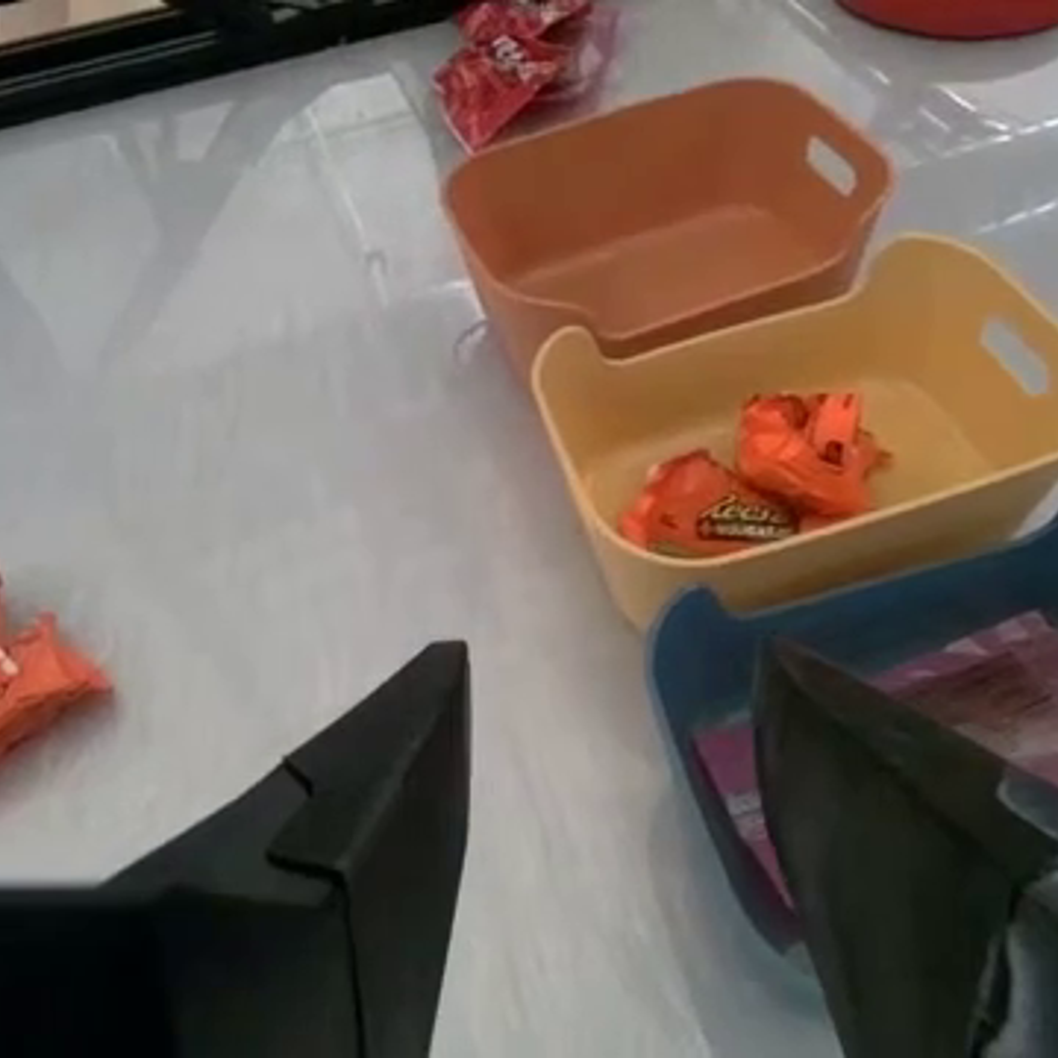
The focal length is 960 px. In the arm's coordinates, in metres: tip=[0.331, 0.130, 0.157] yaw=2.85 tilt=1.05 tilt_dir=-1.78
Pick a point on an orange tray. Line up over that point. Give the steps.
Orange tray: at (662, 221)
Where the gripper would land: (679, 1018)
Gap right in the picture ≈ 0.022 m
Gap up in the picture ≈ 0.312 m
Picture right, in the arm's axes = (cos(yaw), sin(yaw)) = (cos(2.85), sin(2.85)) = (-0.958, 0.287)
Picture up, in the arm's axes = (-sin(yaw), cos(yaw)) = (-0.287, -0.958)
Move = gap right × picture right + gap up × picture up = 0.022 × (-0.958, 0.287) + 0.312 × (-0.287, -0.958) = (-0.111, -0.293) m
Target = tip + move = (0.331, 0.130) + (-0.111, -0.293) = (0.220, -0.163) m
Length of the move = √((-0.111)² + (-0.293)²) = 0.313 m
Lined up already (within 0.02 m)? 0.313 ≥ 0.02, so no
